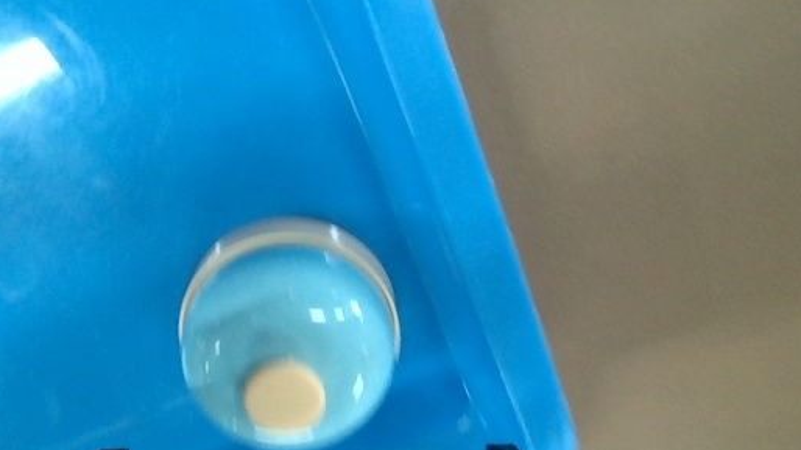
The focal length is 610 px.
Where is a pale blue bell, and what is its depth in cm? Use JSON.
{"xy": [289, 335], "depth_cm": 14.7}
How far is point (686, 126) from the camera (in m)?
0.171
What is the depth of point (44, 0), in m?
0.152
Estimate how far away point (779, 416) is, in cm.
20.8
